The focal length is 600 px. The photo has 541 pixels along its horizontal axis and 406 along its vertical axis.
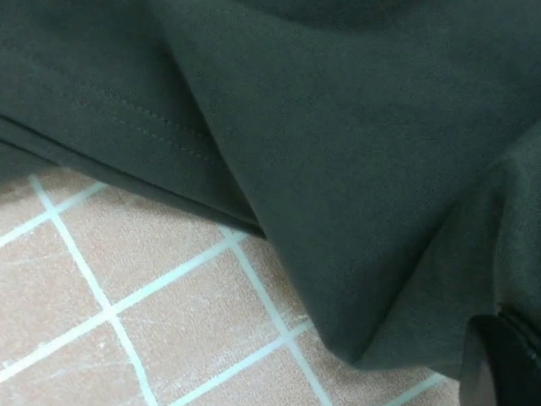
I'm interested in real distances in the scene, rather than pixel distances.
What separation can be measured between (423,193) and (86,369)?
0.126 metres

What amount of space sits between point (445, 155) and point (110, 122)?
10.8 cm

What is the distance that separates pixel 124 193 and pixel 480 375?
5.83 inches

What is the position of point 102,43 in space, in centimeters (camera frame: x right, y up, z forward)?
(-5.5, 5.3, 20.2)

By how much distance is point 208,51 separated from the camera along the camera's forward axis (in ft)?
0.627

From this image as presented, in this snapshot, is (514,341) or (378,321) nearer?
(514,341)

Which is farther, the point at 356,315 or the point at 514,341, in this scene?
the point at 356,315

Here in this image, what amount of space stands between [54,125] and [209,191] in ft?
0.175

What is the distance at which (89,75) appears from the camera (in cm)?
20.1

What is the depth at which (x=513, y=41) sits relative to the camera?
191 mm

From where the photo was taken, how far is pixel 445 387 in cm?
20.0

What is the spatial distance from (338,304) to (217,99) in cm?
7.5

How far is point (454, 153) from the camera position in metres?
0.188

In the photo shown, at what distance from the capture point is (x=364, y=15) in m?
0.196

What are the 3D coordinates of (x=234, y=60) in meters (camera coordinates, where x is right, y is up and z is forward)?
(-0.011, 0.045, 0.191)

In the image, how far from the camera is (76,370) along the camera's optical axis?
20.5cm

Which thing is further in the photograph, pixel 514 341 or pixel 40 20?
pixel 40 20

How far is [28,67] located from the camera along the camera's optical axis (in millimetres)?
199

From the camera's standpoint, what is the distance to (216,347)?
0.204 m

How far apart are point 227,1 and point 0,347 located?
0.137 m

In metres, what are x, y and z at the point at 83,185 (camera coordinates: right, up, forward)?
(-0.065, 0.006, 0.212)
